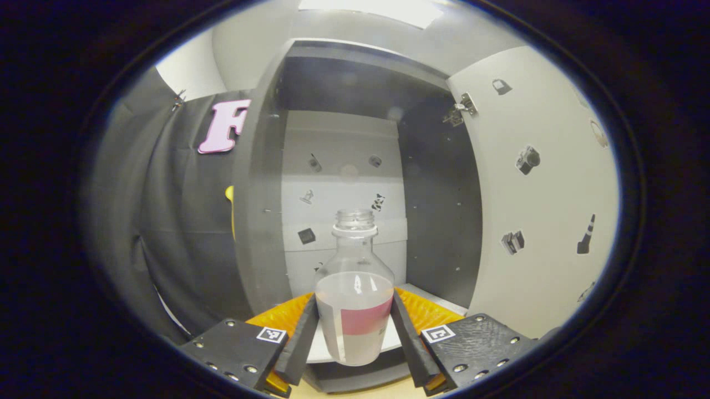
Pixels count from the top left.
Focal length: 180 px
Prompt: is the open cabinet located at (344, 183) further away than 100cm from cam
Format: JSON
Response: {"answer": false}

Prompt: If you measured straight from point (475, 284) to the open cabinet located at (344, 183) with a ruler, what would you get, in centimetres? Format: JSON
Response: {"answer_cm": 43.3}

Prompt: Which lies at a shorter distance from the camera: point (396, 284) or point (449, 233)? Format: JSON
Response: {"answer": "point (449, 233)"}

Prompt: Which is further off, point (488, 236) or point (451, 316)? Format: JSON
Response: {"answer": "point (488, 236)"}

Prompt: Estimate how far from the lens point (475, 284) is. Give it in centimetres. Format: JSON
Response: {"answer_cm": 26.4}

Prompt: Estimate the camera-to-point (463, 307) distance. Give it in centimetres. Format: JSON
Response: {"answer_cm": 27.6}

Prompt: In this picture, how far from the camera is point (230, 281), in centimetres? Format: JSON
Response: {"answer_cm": 50.3}

